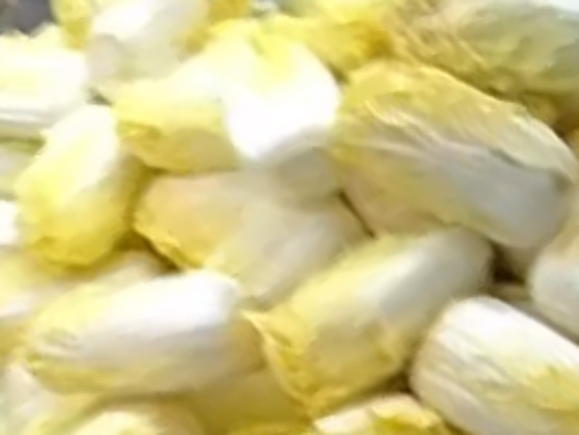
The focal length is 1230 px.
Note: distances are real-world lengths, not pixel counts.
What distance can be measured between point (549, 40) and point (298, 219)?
192mm

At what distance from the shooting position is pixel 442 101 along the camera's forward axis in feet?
2.299

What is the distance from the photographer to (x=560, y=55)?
0.731 m

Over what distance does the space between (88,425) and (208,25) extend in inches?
15.61

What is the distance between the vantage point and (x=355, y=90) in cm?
73.7

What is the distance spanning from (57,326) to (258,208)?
14.3 cm

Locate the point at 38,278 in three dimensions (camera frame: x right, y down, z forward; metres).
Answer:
(-0.165, 0.040, 0.852)

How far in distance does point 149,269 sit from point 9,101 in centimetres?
18.4

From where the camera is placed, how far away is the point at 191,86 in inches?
32.33

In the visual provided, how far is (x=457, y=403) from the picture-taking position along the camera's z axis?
697 mm

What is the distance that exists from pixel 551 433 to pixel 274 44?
31.3cm

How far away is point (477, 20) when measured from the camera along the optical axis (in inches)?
28.54

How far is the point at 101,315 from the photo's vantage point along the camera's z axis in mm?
764

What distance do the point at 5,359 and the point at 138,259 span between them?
113 mm

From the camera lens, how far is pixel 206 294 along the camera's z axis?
0.744 m

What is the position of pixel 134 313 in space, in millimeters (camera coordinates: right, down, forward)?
(-91, 57, 754)

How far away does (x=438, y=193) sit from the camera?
2.359 ft

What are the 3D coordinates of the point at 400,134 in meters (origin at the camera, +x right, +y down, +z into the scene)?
(0.064, -0.048, 0.705)
